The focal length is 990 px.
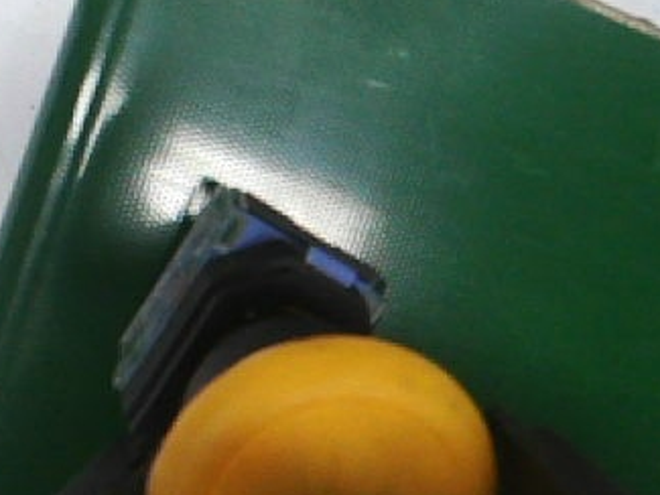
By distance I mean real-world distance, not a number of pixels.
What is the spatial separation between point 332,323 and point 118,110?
0.192 ft

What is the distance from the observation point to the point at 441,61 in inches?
7.29

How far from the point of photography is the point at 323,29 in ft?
0.59

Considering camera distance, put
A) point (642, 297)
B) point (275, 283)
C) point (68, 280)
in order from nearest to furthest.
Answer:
1. point (275, 283)
2. point (68, 280)
3. point (642, 297)

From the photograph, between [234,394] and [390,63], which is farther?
[390,63]

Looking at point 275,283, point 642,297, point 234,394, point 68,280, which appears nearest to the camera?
point 234,394

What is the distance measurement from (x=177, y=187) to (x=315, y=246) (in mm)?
34

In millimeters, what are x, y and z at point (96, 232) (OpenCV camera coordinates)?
(-41, -3, 175)

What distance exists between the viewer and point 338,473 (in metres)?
0.10

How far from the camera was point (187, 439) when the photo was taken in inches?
4.17

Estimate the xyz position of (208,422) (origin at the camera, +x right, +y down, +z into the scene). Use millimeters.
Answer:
(-13, 19, 105)

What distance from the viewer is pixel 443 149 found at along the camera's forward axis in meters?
0.19

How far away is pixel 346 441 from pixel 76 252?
0.09 metres

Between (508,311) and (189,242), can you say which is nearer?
(189,242)

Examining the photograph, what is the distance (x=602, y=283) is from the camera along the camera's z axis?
19.7 cm

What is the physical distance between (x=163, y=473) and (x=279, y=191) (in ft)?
0.27

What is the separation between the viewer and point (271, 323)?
14.0cm

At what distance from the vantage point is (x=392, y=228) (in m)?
0.19

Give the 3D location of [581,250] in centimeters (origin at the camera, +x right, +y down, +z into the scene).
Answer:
(4.9, 0.1, 19.5)

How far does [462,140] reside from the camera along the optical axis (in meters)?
0.19

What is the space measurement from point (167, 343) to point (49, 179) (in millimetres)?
47

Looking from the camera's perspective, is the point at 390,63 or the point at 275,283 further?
the point at 390,63

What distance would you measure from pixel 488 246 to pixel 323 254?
0.176ft
